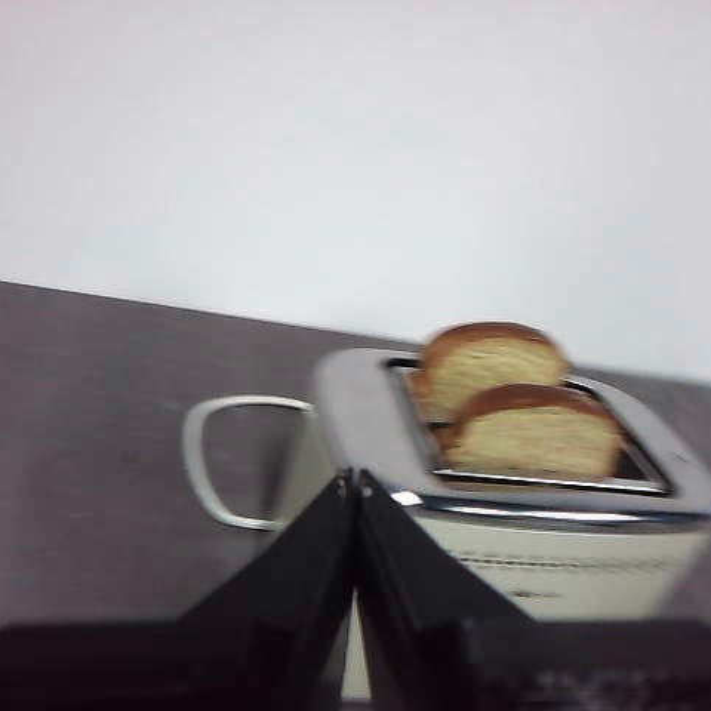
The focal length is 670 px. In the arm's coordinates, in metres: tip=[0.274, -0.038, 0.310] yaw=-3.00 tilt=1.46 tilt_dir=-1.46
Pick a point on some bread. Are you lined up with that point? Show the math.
Bread: pixel (471, 359)
Going straight down, the gripper lands: below the image
Offset right in the image ≈ 0.099 m
Offset up in the image ≈ 0.267 m
Image right, in the arm's axes = (cos(yaw), sin(yaw)) = (cos(-3.00), sin(-3.00)) = (-0.990, -0.141)
Image up, in the arm's axes = (-sin(yaw), cos(yaw)) = (0.141, -0.990)
Move = offset right × image right + offset up × image up = 0.099 × (-0.990, -0.141) + 0.267 × (0.141, -0.990) = (-0.060, -0.278) m
New position = tip + move = (0.274, -0.038) + (-0.060, -0.278) = (0.214, -0.316) m
Distance to move = √((-0.060)² + (-0.278)²) = 0.284 m
Lined up (within 0.02 m)? 0.284 ≥ 0.02, so no
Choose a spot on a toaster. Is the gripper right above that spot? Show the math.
Toaster: pixel (571, 548)
Going straight down, the gripper lands: below the image
Offset right in the image ≈ 0.159 m
Offset up in the image ≈ 0.173 m
Image right, in the arm's axes = (cos(yaw), sin(yaw)) = (cos(-3.00), sin(-3.00)) = (-0.990, -0.141)
Image up, in the arm's axes = (-sin(yaw), cos(yaw)) = (0.141, -0.990)
Move = offset right × image right + offset up × image up = 0.159 × (-0.990, -0.141) + 0.173 × (0.141, -0.990) = (-0.133, -0.194) m
New position = tip + move = (0.274, -0.038) + (-0.133, -0.194) = (0.141, -0.232) m
Distance to move = √((-0.133)² + (-0.194)²) = 0.235 m
Lined up (within 0.02 m)? 0.235 ≥ 0.02, so no
